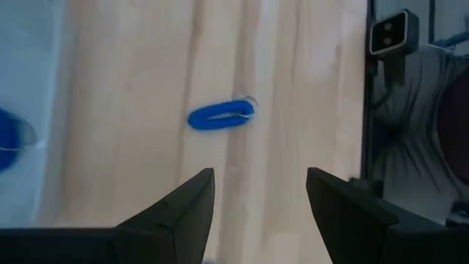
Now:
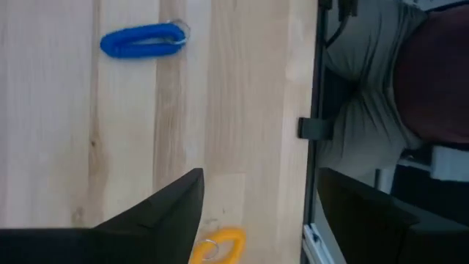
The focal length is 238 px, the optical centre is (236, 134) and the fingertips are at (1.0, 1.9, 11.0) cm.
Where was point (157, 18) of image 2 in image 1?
[230, 96]
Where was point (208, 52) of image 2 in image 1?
[270, 121]
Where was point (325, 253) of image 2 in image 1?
out of view
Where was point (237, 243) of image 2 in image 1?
out of view
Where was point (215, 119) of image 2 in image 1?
[274, 181]
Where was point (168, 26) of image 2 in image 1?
[238, 103]
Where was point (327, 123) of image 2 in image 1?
[376, 183]
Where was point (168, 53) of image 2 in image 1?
[238, 124]
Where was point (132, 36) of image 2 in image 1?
[211, 112]
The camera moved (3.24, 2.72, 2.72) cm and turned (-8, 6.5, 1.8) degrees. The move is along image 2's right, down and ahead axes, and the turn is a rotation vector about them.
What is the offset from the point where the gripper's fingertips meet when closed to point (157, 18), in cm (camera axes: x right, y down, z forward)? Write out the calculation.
Match in image 1: (230, 96)
Lens distortion: small
Without the rotation = (230, 96) rotated by (8, -6.5, -1.8) degrees = (200, 61)
Disparity in x = 200 − 157 = 43 px
Pixels from centre = 200 − 236 = -36 px
Depth = (focal length × move right − pixels from centre × move ahead) / disparity = (238 × 3.24 − (-36) × 2.72) / 43 = (771.12 − (-97.92)) / 43 = 869.04 / 43 = 20.2 cm
Right of the camera = (x − centre x) × depth / focal length = (157 − 236) × 20.2 / 238 = -6.7 cm
Down from the camera = (y − centre y) × depth / focal length = (18 − 134) × 20.2 / 238 = -9.8 cm
Offset = (right, down, depth) − fingertips = (-6.7, -9.8, 20.2) − (1.0, 1.9, 11.0) = (-7.7, -11.7, 9.2) cm
Between the fingers? no
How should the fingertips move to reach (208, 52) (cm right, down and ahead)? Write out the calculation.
Match in image 1: (270, 121)
Lens distortion: small
Without the rotation = (270, 121) rotated by (8, -6.5, -1.8) degrees = (242, 87)
Disparity in y = 87 − 52 = 35 px
Pixels from centre = 87 − 134 = -47 px
Depth = (focal length × move down − pixels from centre × move ahead) / disparity = (238 × 2.72 − (-47) × 2.72) / 35 = (647.36 − (-127.84)) / 35 = 775.2 / 35 = 22.1 cm
Right of the camera = (x − centre x) × depth / focal length = (208 − 236) × 22.1 / 238 = -2.6 cm
Down from the camera = (y − centre y) × depth / focal length = (52 − 134) × 22.1 / 238 = -7.6 cm
Offset = (right, down, depth) − fingertips = (-2.6, -7.6, 22.1) − (1.0, 1.9, 11.0) = (-3.6, -9.5, 11.1) cm
Between the fingers? no
